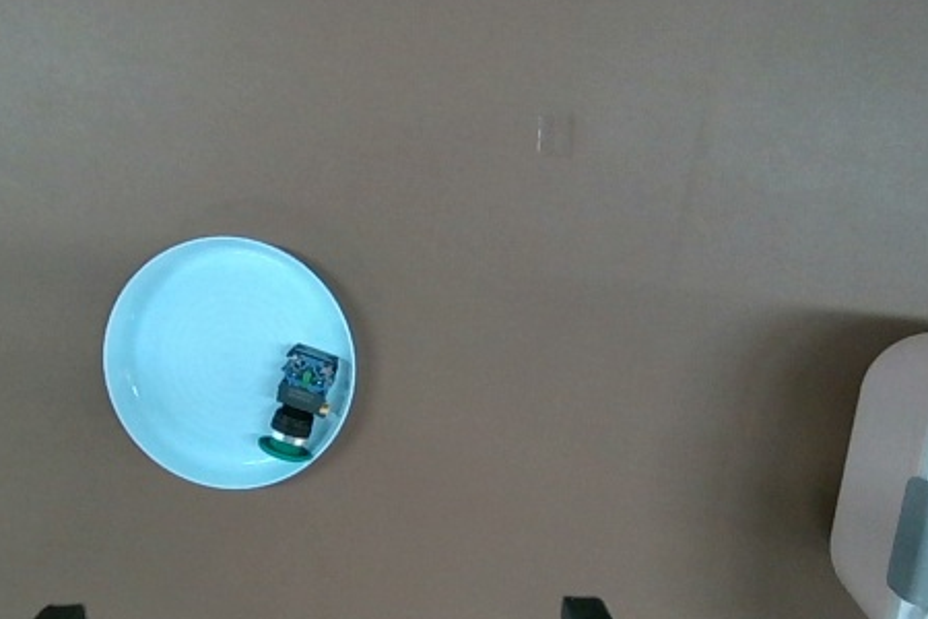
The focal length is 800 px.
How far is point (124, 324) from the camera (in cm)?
58.5
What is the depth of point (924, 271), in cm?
53.2
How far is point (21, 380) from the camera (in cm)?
61.1
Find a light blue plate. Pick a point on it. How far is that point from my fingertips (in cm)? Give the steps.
Where the fingertips would meet: at (329, 614), depth ~ 16.4 cm
Light blue plate: at (205, 322), depth ~ 58.8 cm
Forward = object depth - fingertip depth = 58.8 - 16.4 = 42.4 cm
Right of the fingertips ~ -11.8 cm
Down from the fingertips ~ -5.4 cm
Total distance = sqrt(forward**2 + right**2 + down**2) = sqrt(42.4**2 + (-11.8)**2 + (-5.4)**2) = 44.3 cm
